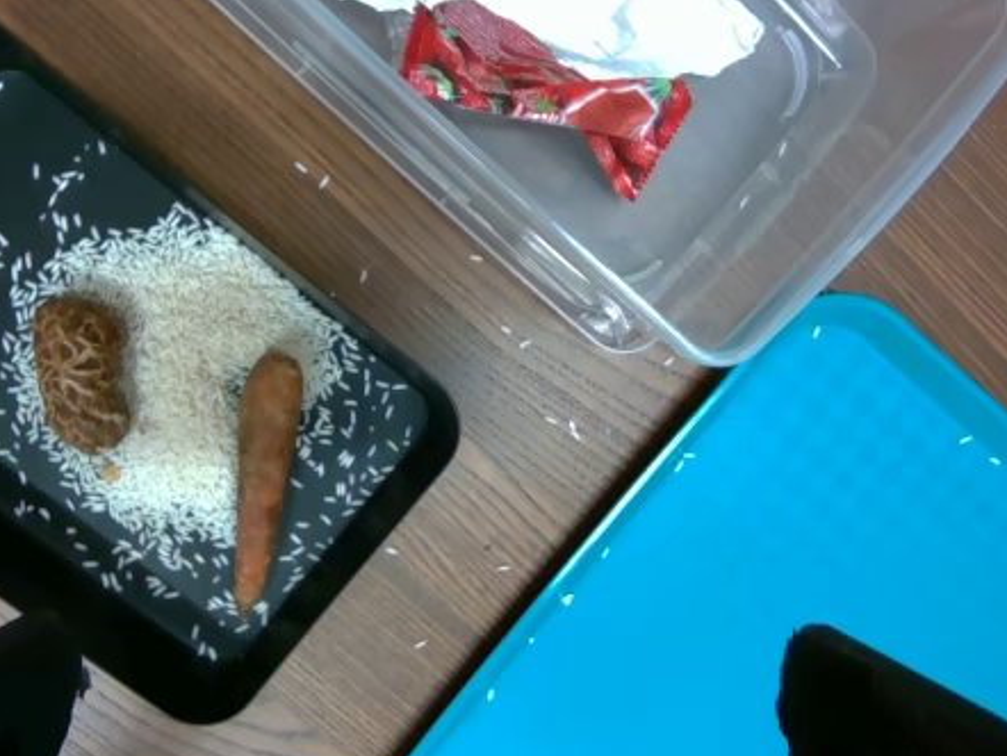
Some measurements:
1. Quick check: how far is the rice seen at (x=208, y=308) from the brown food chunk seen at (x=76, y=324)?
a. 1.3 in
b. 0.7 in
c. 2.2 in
c
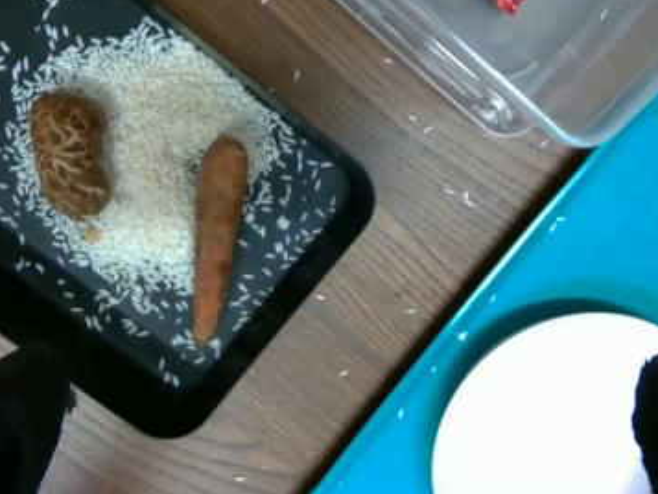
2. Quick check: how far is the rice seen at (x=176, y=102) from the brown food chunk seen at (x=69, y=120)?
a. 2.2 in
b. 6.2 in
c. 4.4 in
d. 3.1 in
a
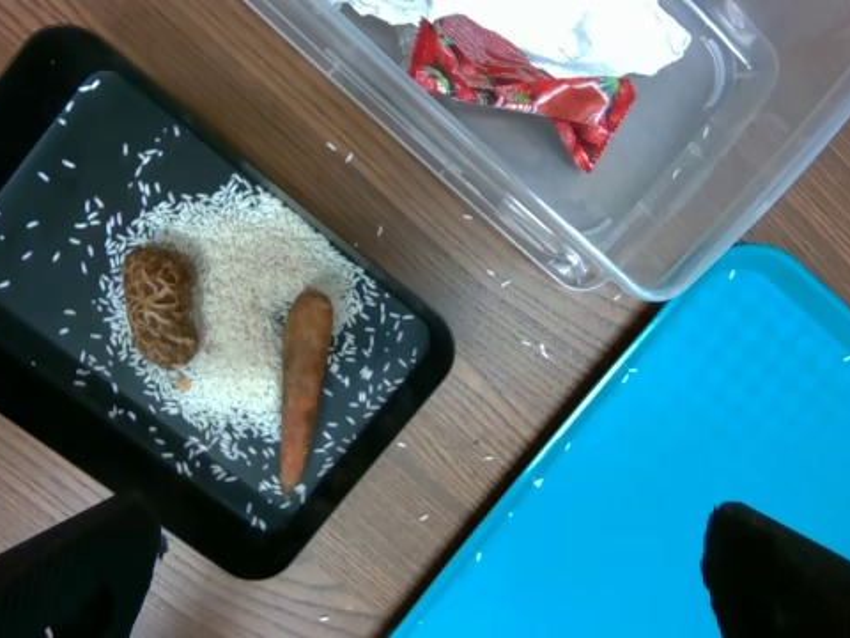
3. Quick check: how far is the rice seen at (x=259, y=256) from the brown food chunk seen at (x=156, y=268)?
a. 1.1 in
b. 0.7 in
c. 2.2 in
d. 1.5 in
c
